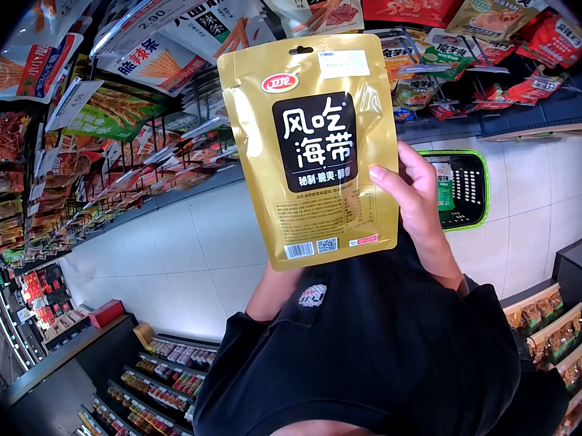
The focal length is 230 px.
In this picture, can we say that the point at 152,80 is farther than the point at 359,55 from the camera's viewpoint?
Yes

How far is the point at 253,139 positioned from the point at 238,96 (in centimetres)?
4.7

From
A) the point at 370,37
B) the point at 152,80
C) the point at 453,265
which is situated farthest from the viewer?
the point at 152,80

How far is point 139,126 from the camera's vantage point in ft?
1.384

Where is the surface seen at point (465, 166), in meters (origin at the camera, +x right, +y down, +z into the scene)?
(0.931, -0.286, 0.912)

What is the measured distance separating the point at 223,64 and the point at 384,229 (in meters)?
0.266

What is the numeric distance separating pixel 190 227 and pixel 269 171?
1548mm

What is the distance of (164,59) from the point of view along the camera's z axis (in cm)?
26.5

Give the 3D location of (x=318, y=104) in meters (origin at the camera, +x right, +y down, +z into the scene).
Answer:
(0.026, -0.111, 0.198)

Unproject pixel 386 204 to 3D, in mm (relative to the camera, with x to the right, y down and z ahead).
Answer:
(113, -17, 250)

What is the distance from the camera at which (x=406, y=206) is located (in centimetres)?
21.4

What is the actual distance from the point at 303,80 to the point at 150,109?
0.386m

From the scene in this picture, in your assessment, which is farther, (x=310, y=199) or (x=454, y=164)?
(x=454, y=164)

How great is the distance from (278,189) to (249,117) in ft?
0.264

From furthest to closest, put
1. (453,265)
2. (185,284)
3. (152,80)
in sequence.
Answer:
(185,284), (152,80), (453,265)

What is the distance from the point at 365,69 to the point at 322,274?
0.283 meters

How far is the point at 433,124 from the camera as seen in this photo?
1.018 metres

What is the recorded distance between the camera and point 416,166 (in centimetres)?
21.3

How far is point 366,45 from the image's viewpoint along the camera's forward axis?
173 mm

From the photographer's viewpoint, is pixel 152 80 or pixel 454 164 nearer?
pixel 152 80

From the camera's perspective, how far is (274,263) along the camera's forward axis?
288 mm

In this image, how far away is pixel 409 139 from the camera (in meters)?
1.107

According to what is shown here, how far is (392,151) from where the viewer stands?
0.214 m
